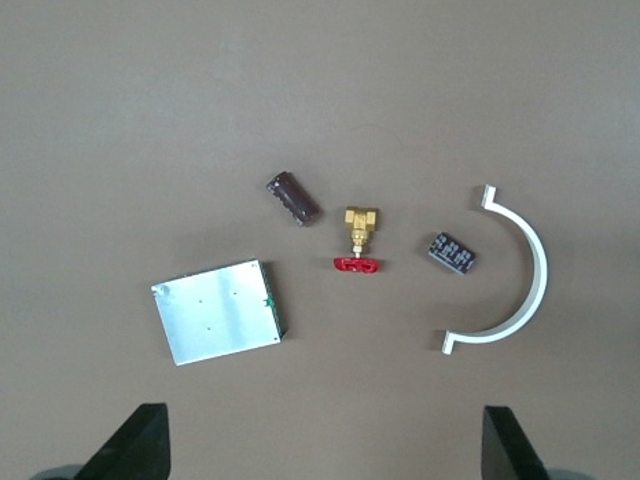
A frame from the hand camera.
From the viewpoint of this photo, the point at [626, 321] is 59.6 cm away.
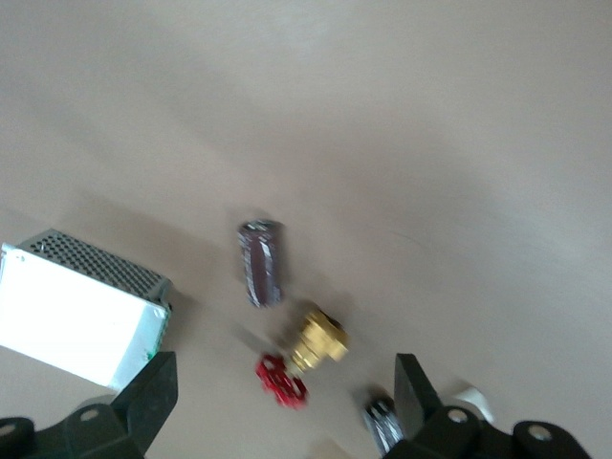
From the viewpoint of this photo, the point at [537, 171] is 25.9 cm away.
